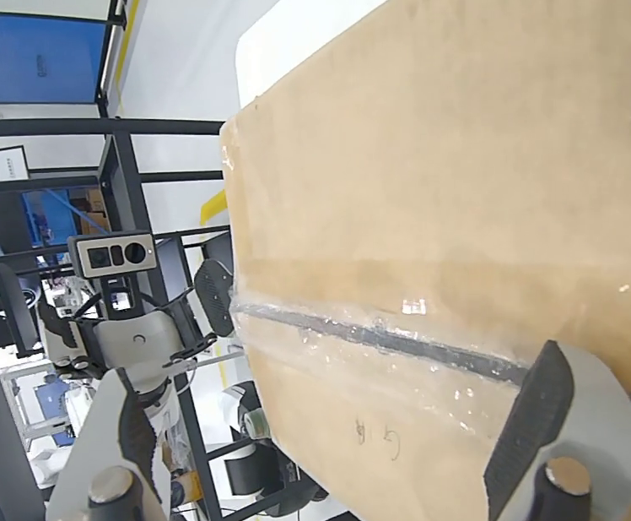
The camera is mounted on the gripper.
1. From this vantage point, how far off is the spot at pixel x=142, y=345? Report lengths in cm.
31.2 cm
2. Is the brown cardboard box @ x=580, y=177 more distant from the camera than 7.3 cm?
yes
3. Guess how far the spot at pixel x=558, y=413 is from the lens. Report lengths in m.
0.076 m
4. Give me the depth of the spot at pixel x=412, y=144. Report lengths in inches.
5.7 in
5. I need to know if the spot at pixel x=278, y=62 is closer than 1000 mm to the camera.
yes
